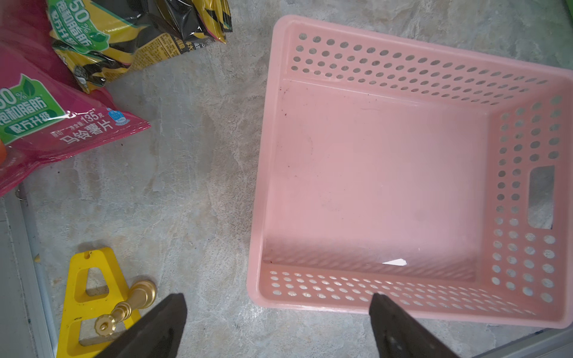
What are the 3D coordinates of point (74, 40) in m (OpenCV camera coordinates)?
(-0.180, -0.120, 0.176)

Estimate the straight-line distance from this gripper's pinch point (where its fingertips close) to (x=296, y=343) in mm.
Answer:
214

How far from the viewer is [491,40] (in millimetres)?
297

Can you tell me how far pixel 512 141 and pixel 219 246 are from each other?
40.7 cm

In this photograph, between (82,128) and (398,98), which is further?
(398,98)

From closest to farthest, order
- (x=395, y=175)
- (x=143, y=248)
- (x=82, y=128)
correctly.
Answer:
1. (x=82, y=128)
2. (x=143, y=248)
3. (x=395, y=175)

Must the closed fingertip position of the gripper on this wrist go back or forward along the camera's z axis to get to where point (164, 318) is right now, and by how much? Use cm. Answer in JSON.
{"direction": "back", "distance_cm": 1.8}

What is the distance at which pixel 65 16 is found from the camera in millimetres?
169

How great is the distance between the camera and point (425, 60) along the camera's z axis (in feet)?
0.69

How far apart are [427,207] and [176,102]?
0.36 metres

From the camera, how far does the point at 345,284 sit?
22.8 centimetres

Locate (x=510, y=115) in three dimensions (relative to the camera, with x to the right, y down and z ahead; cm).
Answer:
(31.3, -8.9, 27.1)

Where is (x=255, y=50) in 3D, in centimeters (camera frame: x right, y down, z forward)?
(-3.3, -16.9, 26.9)

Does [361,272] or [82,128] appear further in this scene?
[361,272]

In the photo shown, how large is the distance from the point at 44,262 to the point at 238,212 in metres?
0.23

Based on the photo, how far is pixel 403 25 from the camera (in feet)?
0.94

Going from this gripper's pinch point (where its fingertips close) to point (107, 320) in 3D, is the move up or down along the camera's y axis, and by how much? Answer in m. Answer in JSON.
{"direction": "down", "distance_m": 0.064}

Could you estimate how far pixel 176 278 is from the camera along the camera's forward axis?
24.8 cm

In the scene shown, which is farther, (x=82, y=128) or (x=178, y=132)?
(x=178, y=132)

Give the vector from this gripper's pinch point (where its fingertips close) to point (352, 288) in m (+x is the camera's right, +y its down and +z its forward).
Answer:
(0.081, 0.056, 0.127)

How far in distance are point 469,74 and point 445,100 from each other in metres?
0.06

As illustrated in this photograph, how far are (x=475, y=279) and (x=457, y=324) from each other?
0.210 ft

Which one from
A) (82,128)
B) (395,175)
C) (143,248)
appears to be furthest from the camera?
(395,175)

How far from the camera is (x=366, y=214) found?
0.27 meters

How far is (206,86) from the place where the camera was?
262 mm

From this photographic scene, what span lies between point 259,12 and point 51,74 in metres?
0.24

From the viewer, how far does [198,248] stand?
0.828ft
